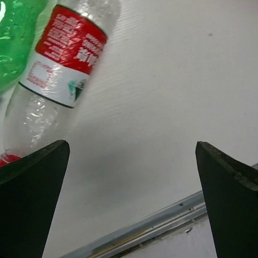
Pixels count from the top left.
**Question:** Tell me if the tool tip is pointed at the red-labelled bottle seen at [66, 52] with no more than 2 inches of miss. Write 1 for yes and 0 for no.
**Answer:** 0

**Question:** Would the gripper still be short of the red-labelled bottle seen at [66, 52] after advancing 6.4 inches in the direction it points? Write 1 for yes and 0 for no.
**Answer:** 0

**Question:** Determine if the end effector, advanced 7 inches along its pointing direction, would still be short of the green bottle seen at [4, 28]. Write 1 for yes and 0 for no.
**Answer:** 0

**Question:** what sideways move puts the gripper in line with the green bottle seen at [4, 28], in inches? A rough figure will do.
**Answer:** 5 inches to the left

